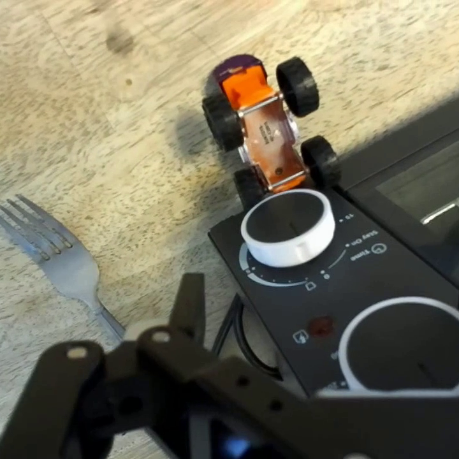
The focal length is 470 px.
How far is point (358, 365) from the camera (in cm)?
14.7
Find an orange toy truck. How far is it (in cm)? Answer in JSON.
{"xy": [269, 128], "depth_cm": 23.7}
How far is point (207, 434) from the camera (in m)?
0.097
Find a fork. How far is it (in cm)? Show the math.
Position in the image: (62, 261)
Edges: (49, 279), (83, 246)
Size in the image = √((83 − 49)² + (279 − 246)²) = 47 px
Actual size ≈ 2.7 cm
Distance from the camera = focal length × actual size ÷ size in the image = 470 × 2.7 ÷ 47 = 27.0 cm
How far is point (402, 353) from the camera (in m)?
0.145
